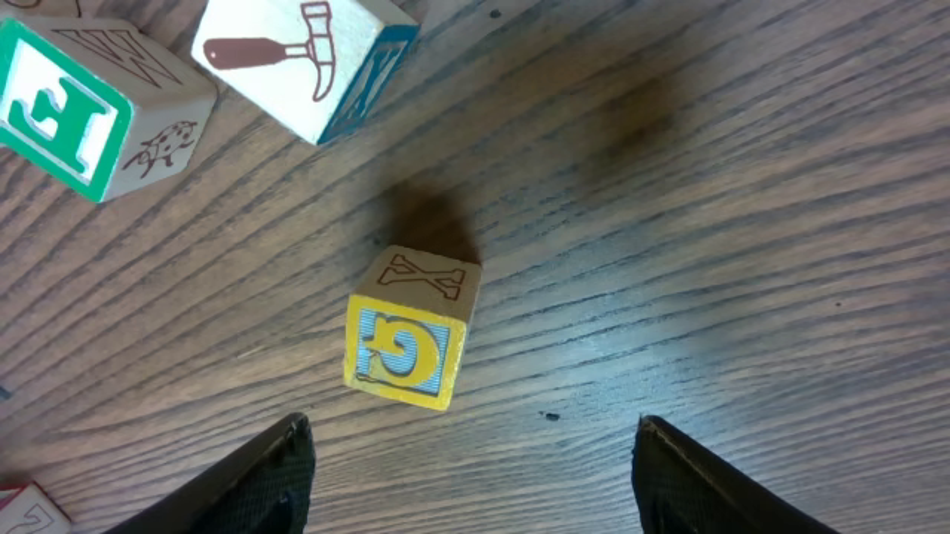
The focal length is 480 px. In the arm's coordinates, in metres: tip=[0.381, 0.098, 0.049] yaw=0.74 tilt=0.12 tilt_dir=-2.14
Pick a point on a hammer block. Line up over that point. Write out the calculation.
Hammer block: pixel (305, 52)
Going straight down, the gripper lands at: (492, 299)
Error right in the image ~ -0.036 m
Error up in the image ~ 0.069 m
Image right, in the arm's axes = (cos(yaw), sin(yaw)) = (cos(0.74), sin(0.74)) = (0.738, 0.674)
Image up, in the arm's axes = (-sin(yaw), cos(yaw)) = (-0.674, 0.738)
Move = error right * image right + error up * image up = -0.036 * (0.738, 0.674) + 0.069 * (-0.674, 0.738) = (-0.073, 0.027) m
Goal = tip + move = (0.381, 0.098) + (-0.073, 0.027) = (0.308, 0.125) m
Length of the move = sqrt((-0.073)**2 + 0.027**2) = 0.078 m
Lined up before moving (within 0.02 m)? 0.078 >= 0.02, so no
